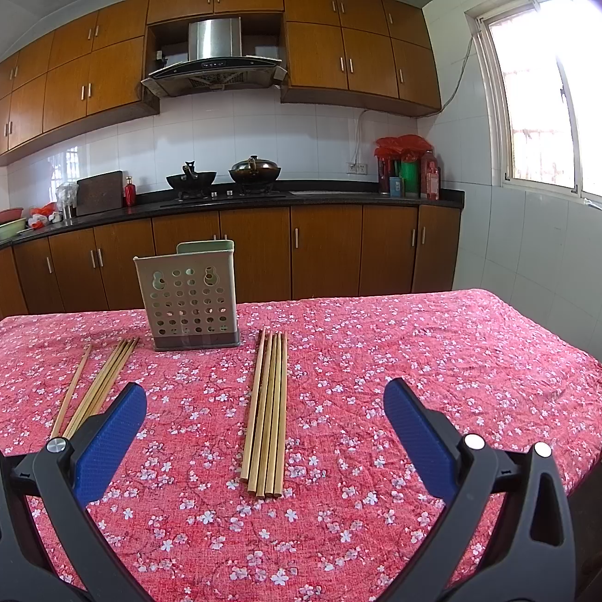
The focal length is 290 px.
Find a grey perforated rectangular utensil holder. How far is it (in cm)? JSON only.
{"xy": [187, 289], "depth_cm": 37.2}
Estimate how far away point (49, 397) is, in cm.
28.6
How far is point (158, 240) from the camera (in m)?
1.497
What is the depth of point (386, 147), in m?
1.751
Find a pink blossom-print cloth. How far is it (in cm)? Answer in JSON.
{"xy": [177, 513], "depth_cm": 17.5}
